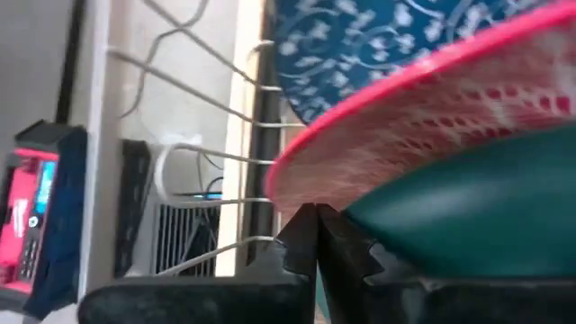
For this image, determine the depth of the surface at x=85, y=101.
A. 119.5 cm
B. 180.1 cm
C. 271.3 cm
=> A.
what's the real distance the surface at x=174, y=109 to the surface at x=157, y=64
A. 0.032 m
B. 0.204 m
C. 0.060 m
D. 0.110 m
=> B.
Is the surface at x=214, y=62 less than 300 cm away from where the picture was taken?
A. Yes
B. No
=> A.
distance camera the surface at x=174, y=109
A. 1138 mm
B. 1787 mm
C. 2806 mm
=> A.
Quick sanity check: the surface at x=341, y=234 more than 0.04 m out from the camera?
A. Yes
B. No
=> A.
